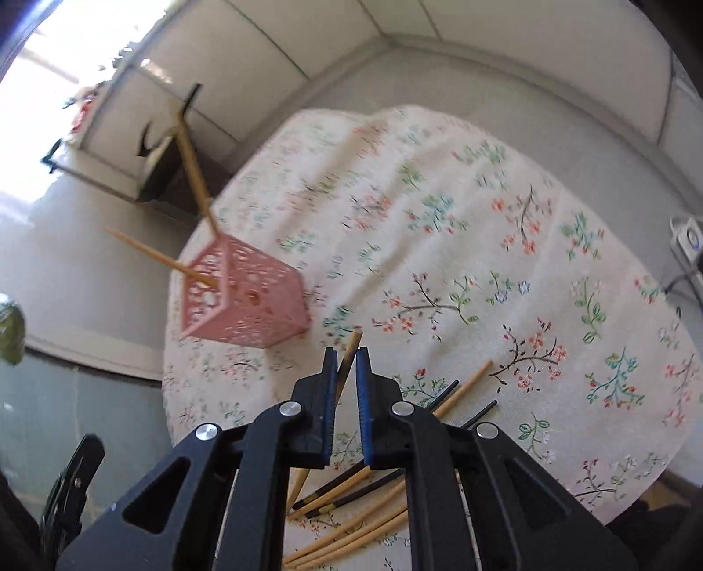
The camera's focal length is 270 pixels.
Estimate depth: point (281,117).

Its depth is about 960 mm.

How far off is point (251,413) from point (533,141)?

Somewhere around 707 mm.

Which would the camera see as farther away: point (231,221) or point (360,327)?

It's point (231,221).

Compute the depth of point (342,323) in camera coordinates.

Somewhere near 230 mm.

Is the separation between point (286,419) and the camera under 30 mm? True or false?

False.

Report the point-to-point distance between point (360,327) and point (281,117).

approx 1108 mm

What's the range from the camera to point (533,141)?

Estimated at 422 mm.

How long would a straight line from point (231,221) to point (286,419) be?

~375 mm

